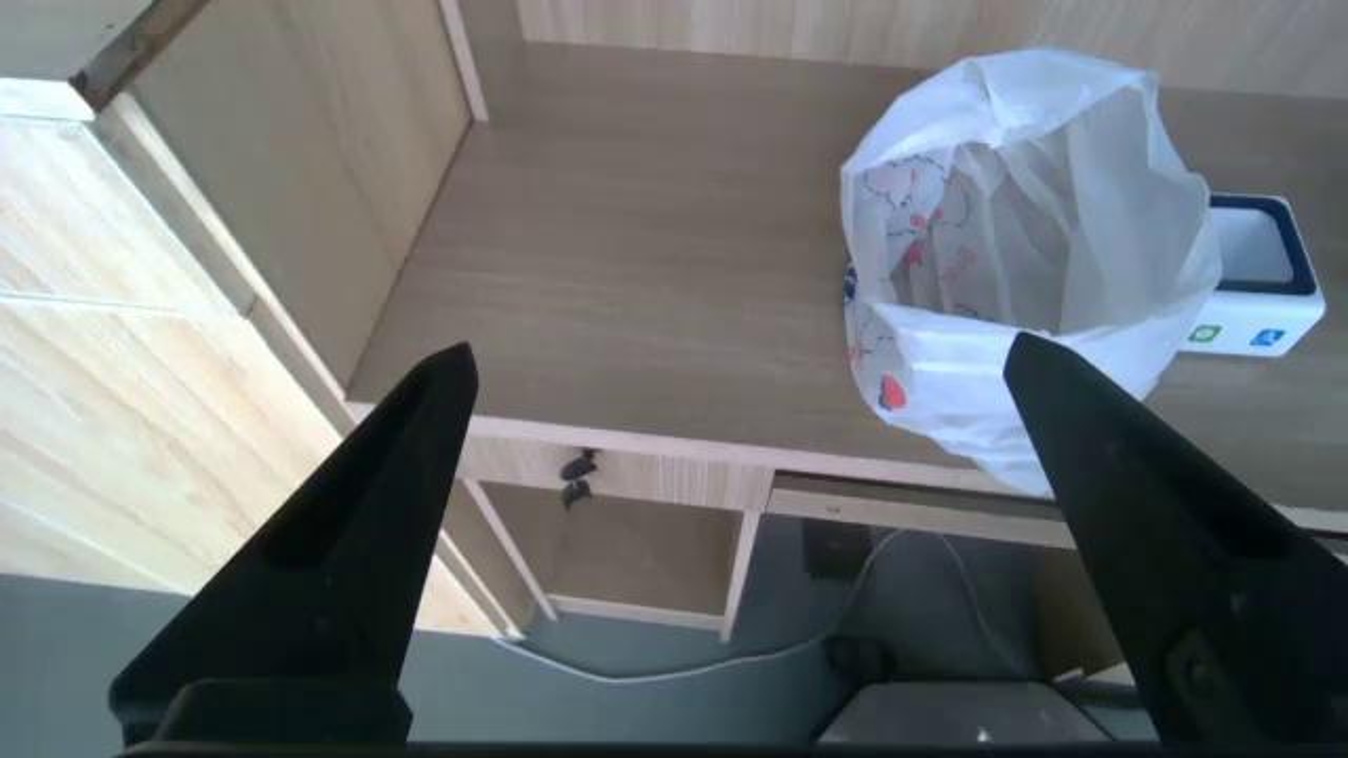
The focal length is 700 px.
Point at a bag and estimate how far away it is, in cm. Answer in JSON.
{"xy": [1035, 232], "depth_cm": 58.2}
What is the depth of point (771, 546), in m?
1.19
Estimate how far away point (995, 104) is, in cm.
54.6
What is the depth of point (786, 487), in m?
0.58
